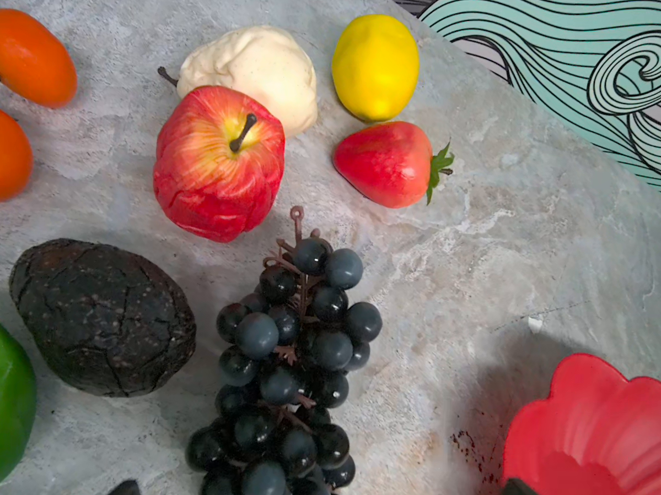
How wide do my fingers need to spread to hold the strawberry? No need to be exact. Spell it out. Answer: Seven centimetres.
